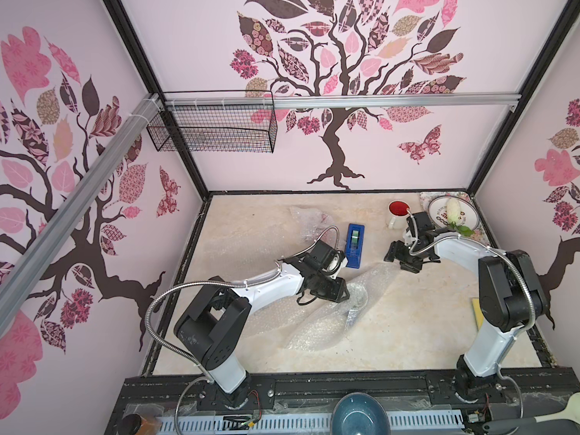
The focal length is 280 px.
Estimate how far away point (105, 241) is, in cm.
71.5
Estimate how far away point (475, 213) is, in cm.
112.6
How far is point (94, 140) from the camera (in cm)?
68.5
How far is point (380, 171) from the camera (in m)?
1.22
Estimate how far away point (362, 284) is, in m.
0.86
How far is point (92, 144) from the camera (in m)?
0.68
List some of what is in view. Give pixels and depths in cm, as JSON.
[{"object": "brown jar black lid", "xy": [139, 428], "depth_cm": 63.1}, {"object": "black wire basket", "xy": [238, 128], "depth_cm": 80.6}, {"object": "white slotted cable duct", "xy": [306, 421], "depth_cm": 71.4}, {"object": "black base rail", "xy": [545, 396], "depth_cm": 74.5}, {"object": "blue ceramic bowl", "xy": [356, 415], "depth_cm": 71.0}]
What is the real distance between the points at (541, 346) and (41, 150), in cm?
136.4
